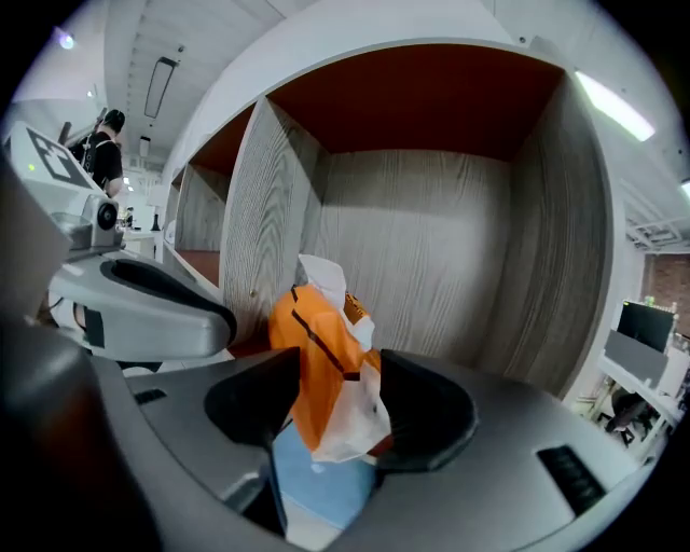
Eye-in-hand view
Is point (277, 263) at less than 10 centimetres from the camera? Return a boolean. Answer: false
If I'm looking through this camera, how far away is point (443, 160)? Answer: The camera is 15.4 centimetres from point (443, 160).
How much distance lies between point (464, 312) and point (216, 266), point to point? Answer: The distance is about 34.4 centimetres.
